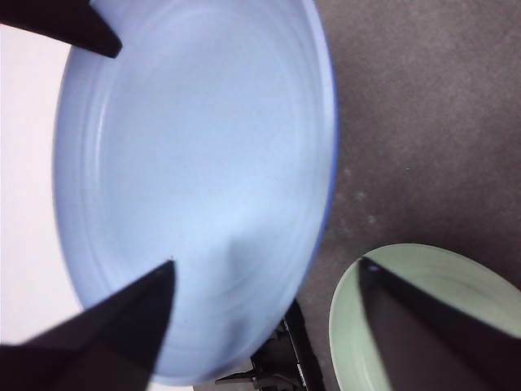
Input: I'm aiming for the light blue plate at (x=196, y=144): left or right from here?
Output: left
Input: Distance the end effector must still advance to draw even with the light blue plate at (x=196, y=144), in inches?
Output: around 2.2 in
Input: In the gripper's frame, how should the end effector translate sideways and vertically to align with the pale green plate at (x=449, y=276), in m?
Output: 0.132 m to the right, 0.077 m down
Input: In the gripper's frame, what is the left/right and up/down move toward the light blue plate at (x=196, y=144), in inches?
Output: 1.3 in to the left, 1.3 in up
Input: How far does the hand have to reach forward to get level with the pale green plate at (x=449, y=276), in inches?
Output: around 4.6 in
